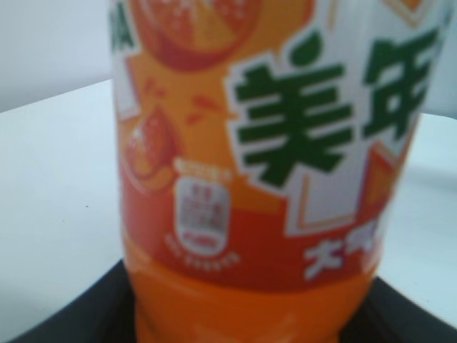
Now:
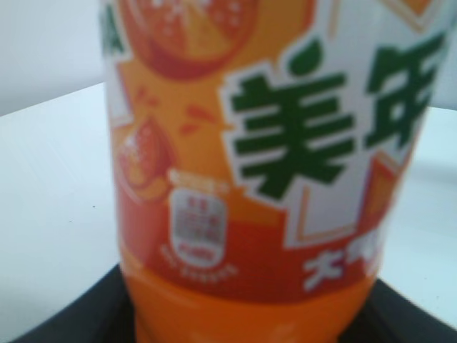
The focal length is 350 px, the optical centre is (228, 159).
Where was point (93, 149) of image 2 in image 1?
[94, 148]
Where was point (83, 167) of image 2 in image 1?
[83, 165]
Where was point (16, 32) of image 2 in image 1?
[19, 30]
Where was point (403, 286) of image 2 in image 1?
[398, 288]
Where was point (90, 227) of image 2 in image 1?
[89, 224]
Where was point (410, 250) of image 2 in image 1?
[406, 253]
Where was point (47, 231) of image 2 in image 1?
[46, 227]
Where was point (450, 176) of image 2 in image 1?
[447, 182]
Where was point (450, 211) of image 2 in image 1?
[447, 216]
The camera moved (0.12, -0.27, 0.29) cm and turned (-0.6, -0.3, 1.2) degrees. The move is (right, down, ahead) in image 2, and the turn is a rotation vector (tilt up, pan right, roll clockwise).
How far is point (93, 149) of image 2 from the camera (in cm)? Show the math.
In image 1: (94, 148)
Lens distortion: small
With the camera's turn undone = (94, 148) rotated by (0.6, 0.3, -1.2) degrees = (96, 147)
Shift in x = 96 - 93 = 3 px, too small to triangulate
Depth ≈ 41.2 cm
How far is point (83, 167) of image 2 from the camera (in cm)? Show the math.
In image 1: (83, 165)
Lens distortion: small
With the camera's turn undone = (83, 165) rotated by (0.6, 0.3, -1.2) degrees = (85, 164)
Shift in y = 164 - 167 = -3 px, too small to triangulate
Depth ≈ 37.4 cm
